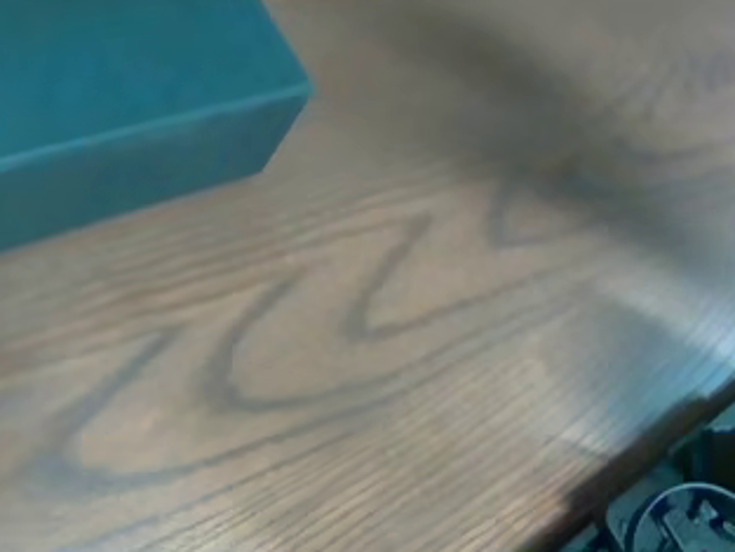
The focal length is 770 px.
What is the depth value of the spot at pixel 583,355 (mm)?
The spot at pixel 583,355 sits about 537 mm away.
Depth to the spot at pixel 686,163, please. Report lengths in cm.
Estimated at 68.8 cm.
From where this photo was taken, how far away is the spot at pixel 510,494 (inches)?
Depth: 18.1 in.
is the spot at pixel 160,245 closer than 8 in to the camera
No
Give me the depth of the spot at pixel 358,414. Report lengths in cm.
It's 43.2 cm away.
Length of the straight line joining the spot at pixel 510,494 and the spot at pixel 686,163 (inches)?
About 14.2 in.
